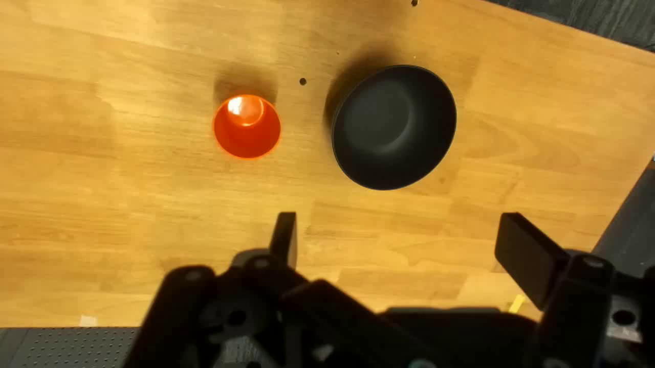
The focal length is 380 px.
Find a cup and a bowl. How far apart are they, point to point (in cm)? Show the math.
Cup: at (246, 125), depth ≈ 50.5 cm
Bowl: at (394, 127), depth ≈ 55.9 cm
Difference across the image ≈ 20.8 cm
Depth difference = 55.9 − 50.5 = 5.4 cm
Total distance = √(difference across the image² + depth difference²) = √(20.8² + 5.4²) = 21.5 cm
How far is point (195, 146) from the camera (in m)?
0.506
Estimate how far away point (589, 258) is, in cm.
11.6
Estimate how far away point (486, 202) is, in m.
0.669
